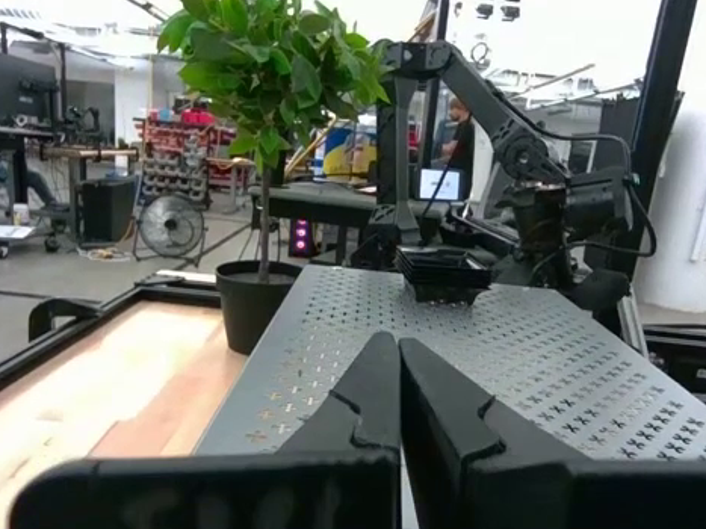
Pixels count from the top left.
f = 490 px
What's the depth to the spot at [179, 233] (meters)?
approximately 3.62 meters
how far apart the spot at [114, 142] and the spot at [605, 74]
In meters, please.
approximately 4.35 meters
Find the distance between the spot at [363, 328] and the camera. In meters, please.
approximately 0.28 meters
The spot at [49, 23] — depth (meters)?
approximately 4.28 meters
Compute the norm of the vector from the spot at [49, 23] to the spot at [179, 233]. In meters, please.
approximately 2.41 meters
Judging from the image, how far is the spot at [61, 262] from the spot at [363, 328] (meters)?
approximately 3.73 meters
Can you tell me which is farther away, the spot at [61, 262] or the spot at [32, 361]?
the spot at [61, 262]
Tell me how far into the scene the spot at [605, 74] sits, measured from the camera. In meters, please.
approximately 4.05 meters
